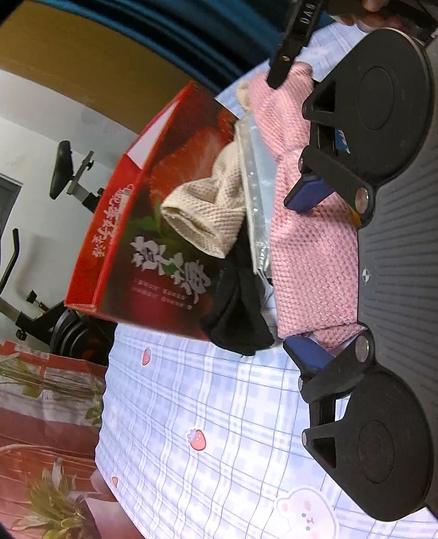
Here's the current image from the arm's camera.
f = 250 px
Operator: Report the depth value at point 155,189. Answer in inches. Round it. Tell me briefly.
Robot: Roughly 8 inches from the viewpoint.
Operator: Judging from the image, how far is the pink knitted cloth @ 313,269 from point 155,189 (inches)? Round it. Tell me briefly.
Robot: Around 6 inches.
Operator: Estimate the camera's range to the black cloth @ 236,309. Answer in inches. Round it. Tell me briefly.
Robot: 8 inches from the camera.
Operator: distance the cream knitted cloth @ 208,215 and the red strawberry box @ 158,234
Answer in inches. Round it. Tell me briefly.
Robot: About 2 inches apart.
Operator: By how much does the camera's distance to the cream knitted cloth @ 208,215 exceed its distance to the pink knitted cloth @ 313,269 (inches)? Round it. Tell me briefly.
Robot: Close to 2 inches.
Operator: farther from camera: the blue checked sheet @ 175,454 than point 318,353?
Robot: Yes.
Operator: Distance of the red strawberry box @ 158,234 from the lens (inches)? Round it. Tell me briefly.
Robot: I'd estimate 8 inches.
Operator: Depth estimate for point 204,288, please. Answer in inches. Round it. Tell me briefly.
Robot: I'd say 10 inches.
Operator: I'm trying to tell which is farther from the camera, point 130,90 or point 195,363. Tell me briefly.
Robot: It would be point 130,90.
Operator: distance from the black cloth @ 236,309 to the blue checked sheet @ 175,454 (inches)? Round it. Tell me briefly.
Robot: Around 8 inches, point to point.
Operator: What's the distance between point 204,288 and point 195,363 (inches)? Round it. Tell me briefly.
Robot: About 3 inches, straight-line.
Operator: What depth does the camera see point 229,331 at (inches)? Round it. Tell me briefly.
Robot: Roughly 8 inches from the viewpoint.
